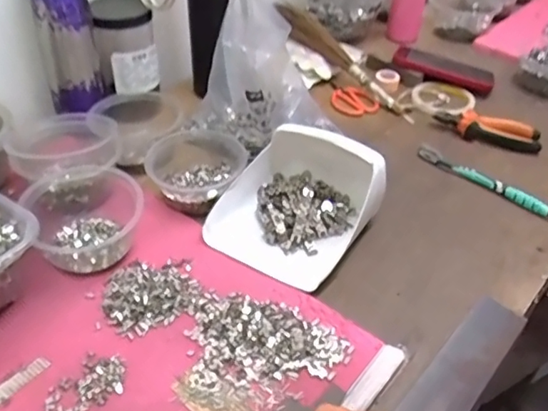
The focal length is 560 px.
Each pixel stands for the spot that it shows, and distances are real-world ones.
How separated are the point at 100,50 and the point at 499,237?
0.547 m

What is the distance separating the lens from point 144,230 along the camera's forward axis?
606 millimetres

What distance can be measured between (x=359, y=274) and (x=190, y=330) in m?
0.182

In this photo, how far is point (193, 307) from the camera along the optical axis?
53.2 centimetres

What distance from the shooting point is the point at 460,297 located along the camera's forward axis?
56.4 cm

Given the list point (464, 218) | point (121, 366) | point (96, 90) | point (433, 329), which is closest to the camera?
point (121, 366)

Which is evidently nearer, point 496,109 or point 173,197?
point 173,197

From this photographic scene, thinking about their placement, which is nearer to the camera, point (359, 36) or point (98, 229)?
point (98, 229)

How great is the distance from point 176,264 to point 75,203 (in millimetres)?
141

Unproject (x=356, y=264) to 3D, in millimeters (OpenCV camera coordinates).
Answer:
(87, 62, 586)

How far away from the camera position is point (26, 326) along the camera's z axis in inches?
20.29

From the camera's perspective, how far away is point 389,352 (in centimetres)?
50.1

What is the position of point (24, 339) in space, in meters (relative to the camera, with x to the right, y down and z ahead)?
(-0.221, 0.119, 0.504)

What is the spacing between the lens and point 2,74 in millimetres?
689

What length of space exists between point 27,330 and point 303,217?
29.2 centimetres

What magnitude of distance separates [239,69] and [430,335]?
35.8 centimetres

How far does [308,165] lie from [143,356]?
0.297 meters

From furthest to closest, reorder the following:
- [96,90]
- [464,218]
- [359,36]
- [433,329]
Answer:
1. [359,36]
2. [96,90]
3. [464,218]
4. [433,329]

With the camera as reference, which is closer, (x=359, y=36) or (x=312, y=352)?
(x=312, y=352)

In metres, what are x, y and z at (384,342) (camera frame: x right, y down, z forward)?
(0.103, 0.127, 0.516)

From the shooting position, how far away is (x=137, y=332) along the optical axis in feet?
1.674

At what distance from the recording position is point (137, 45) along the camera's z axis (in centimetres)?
74.8

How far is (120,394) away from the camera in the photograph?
0.465 meters
